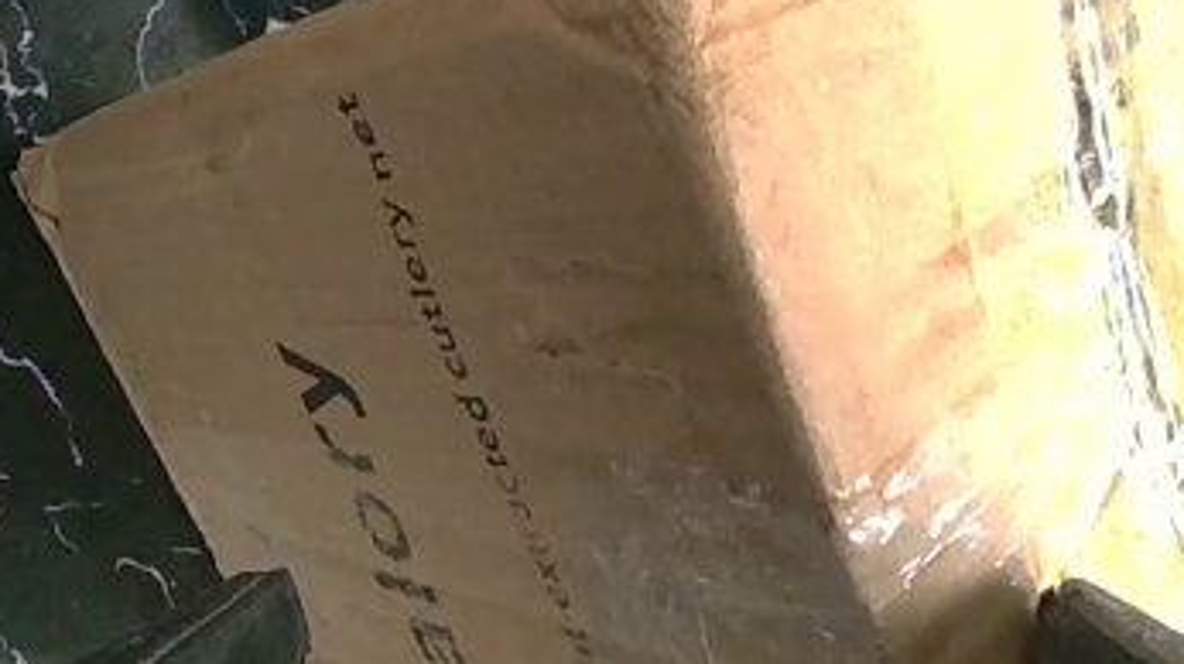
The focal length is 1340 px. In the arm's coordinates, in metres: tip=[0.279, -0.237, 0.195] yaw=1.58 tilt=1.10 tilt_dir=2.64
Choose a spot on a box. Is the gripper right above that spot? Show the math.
Box: at (781, 265)
Going straight down, the gripper lands at: (658, 606)
Gap right in the image: about -0.015 m, after correcting for the viewing angle (in raw pixels, the point is right of the landing spot)
Gap up in the image: about 0.033 m
Image right, in the arm's axes = (cos(yaw), sin(yaw)) = (cos(1.58), sin(1.58)) = (-0.009, 1.000)
Image up, in the arm's axes = (-sin(yaw), cos(yaw)) = (-1.000, -0.009)
Move = gap right * image right + gap up * image up = -0.015 * (-0.009, 1.000) + 0.033 * (-1.000, -0.009) = (-0.033, -0.015) m
Goal = tip + move = (0.279, -0.237) + (-0.033, -0.015) = (0.246, -0.252) m
Distance to move = sqrt((-0.033)^2 + (-0.015)^2) = 0.036 m
Lined up (within 0.02 m)? 0.036 >= 0.02, so no
